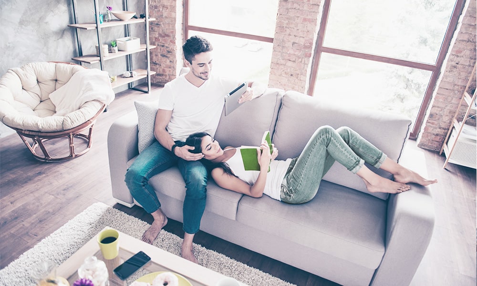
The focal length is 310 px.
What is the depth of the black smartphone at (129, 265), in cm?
133.6
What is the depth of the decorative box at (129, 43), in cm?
404.3
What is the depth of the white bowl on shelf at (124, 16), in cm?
379.5
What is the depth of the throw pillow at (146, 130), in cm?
208.0
